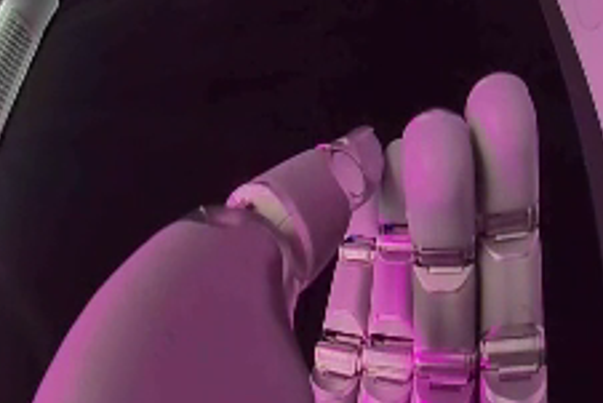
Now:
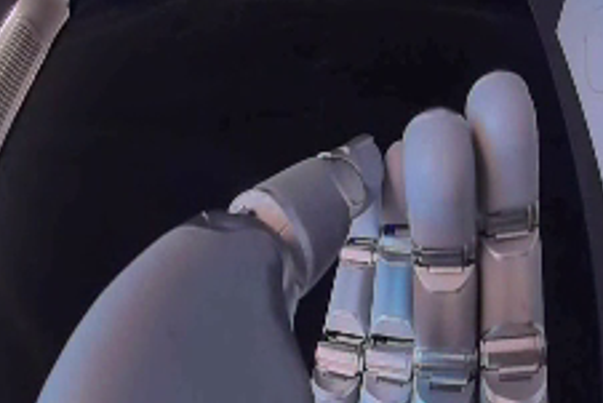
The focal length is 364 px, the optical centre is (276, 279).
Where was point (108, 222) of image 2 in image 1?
[110, 201]
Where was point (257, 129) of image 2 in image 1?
[254, 95]
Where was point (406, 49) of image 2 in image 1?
[399, 5]
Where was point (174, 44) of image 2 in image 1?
[167, 20]
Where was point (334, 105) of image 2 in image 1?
[330, 65]
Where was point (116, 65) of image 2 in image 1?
[109, 47]
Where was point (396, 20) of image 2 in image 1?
out of view
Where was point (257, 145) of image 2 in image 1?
[255, 110]
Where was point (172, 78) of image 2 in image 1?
[166, 54]
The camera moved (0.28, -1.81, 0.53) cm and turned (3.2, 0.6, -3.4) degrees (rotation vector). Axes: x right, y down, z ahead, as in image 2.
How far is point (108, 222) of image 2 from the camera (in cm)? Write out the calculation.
In image 1: (110, 201)
Lens distortion: too large to triangulate
Depth ~ 72.5 cm
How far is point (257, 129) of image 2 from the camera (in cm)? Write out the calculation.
In image 1: (254, 95)
Lens distortion: too large to triangulate
Depth ~ 65.0 cm
